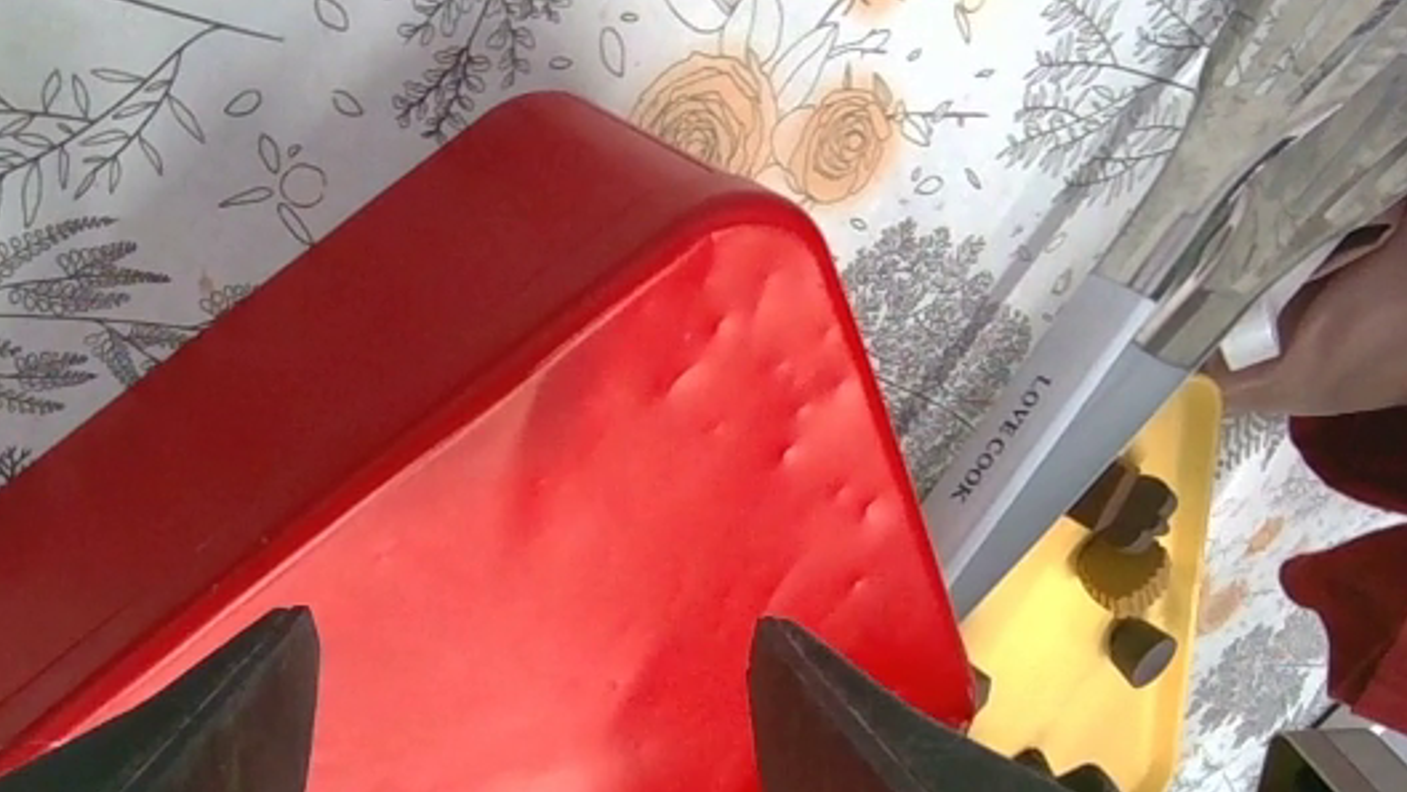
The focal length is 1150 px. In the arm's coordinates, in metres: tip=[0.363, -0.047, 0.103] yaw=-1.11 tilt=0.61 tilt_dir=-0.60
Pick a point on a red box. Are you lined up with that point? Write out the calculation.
Red box: at (512, 444)
Going straight down, the gripper lands at: (439, 525)
Error right in the image ≈ 0.013 m
Error up in the image ≈ 0.010 m
Image right, in the arm's axes = (cos(yaw), sin(yaw)) = (cos(-1.11), sin(-1.11)) = (0.445, -0.896)
Image up, in the arm's axes = (-sin(yaw), cos(yaw)) = (0.896, 0.445)
Move = error right * image right + error up * image up = 0.013 * (0.445, -0.896) + 0.010 * (0.896, 0.445) = (0.015, -0.007) m
Goal = tip + move = (0.363, -0.047) + (0.015, -0.007) = (0.378, -0.054) m
Length of the move = sqrt(0.015^2 + (-0.007)^2) = 0.017 m
Lined up (within 0.02 m)? 0.017 < 0.02, so yes
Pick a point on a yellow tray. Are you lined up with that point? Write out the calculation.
Yellow tray: at (1061, 710)
Going straight down, the gripper lands at: (439, 525)
Error right in the image ≈ 0.303 m
Error up in the image ≈ -0.243 m
Image right, in the arm's axes = (cos(yaw), sin(yaw)) = (cos(-1.11), sin(-1.11)) = (0.445, -0.896)
Image up, in the arm's axes = (-sin(yaw), cos(yaw)) = (0.896, 0.445)
Move = error right * image right + error up * image up = 0.303 * (0.445, -0.896) + (-0.243) * (0.896, 0.445) = (-0.083, -0.380) m
Goal = tip + move = (0.363, -0.047) + (-0.083, -0.380) = (0.280, -0.427) m
Length of the move = sqrt((-0.083)^2 + (-0.380)^2) = 0.389 m
Lined up (within 0.02 m)? 0.389 >= 0.02, so no
